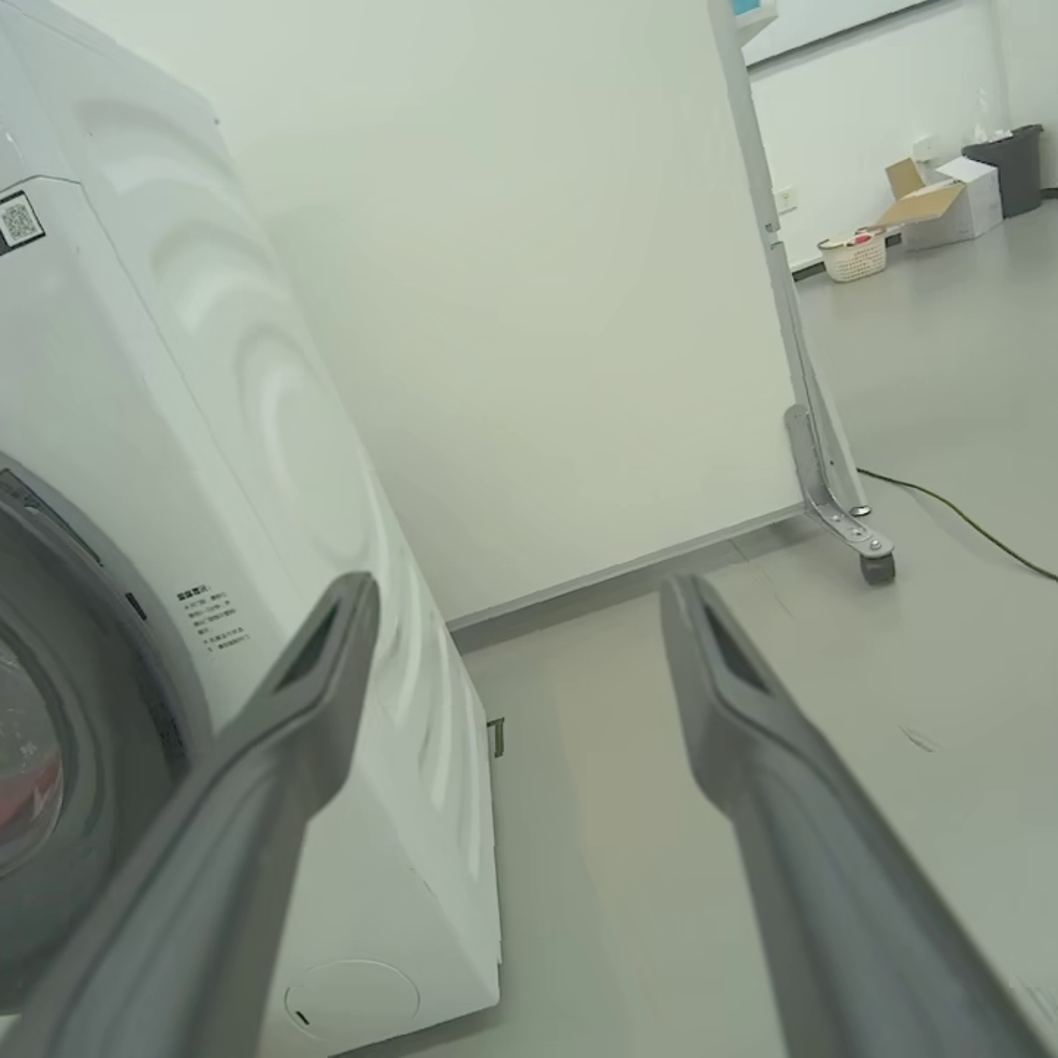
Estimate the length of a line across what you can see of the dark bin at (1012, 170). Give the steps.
Physical size ~ 24.8 cm
Edge pixels: (1001, 138), (1026, 210)
Size in pixels = sqrt((1026 - 1001)**2 + (210 - 138)**2) = 76 px
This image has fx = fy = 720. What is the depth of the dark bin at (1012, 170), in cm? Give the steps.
Distance = focal length * physical size / size in pixels = 720 * 24.8 / 76 = 234.9 cm
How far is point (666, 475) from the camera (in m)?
1.054
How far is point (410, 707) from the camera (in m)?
0.655
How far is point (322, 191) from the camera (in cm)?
88.1
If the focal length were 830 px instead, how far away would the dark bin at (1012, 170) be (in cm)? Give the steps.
Distance = focal length * physical size / size in pixels = 830 * 24.8 / 76 = 270.8 cm
